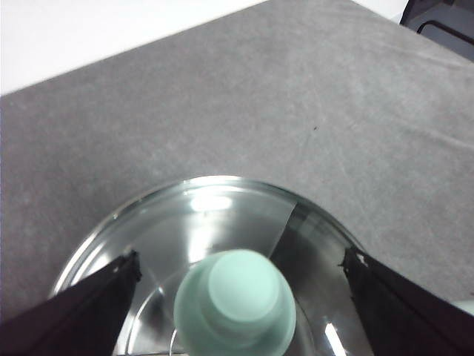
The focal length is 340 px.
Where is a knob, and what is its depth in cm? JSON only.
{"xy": [235, 302], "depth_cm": 12.0}
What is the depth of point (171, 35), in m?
0.547
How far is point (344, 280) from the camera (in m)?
0.182
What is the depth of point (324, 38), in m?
0.595
